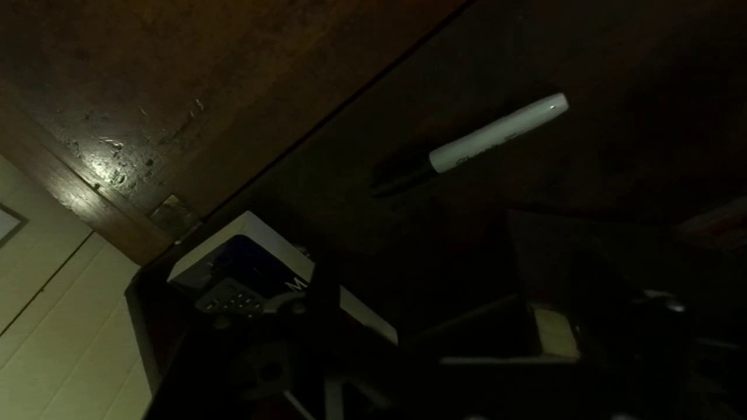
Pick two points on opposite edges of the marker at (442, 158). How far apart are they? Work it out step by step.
Actual span ≈ 13.4 cm
Opposite edges: (373, 191), (566, 101)
Span in the image = √((566 − 373)² + (191 − 101)²) = 213 px
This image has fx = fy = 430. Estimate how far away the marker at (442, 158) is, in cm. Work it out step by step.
Depth = focal length × actual span / span in the image = 430 × 13.4 / 213 = 27.1 cm
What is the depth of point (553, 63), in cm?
25.0
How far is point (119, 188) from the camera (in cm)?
35.4
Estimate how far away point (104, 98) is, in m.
0.303
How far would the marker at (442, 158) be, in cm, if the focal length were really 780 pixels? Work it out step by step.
Depth = focal length × actual span / span in the image = 780 × 13.4 / 213 = 49.1 cm
